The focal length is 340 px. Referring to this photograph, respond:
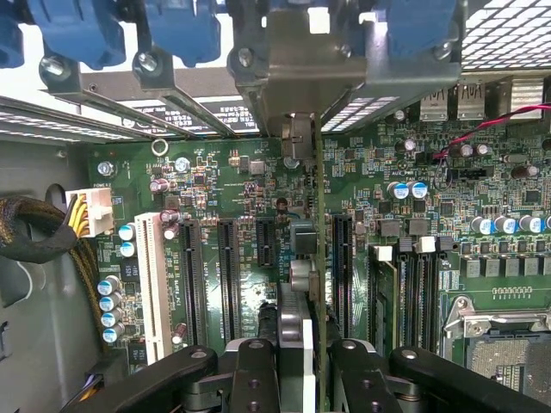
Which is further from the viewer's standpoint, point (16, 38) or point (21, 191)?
point (21, 191)

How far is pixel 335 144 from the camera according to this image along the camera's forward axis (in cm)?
17.9

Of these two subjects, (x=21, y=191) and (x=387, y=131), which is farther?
(x=387, y=131)

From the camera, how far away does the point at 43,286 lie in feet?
0.503

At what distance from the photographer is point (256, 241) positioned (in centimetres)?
18.5

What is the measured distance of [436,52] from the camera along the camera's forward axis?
0.069 metres

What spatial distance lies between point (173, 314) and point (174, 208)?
0.059 m

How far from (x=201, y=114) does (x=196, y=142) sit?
7.1 centimetres

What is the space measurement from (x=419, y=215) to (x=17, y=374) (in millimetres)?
201

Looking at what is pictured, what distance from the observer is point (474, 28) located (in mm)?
94

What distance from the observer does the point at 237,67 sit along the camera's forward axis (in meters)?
0.072

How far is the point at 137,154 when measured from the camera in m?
0.180

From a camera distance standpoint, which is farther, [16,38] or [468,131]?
[468,131]

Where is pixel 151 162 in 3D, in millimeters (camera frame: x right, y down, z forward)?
(-66, -26, 180)

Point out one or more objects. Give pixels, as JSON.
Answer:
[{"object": "gpu", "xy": [318, 258]}]

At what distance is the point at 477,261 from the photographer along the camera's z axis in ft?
0.600

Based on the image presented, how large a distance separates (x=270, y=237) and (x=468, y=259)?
0.358 feet

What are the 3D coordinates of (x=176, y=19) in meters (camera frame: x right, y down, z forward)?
(-0.017, -0.033, 0.058)
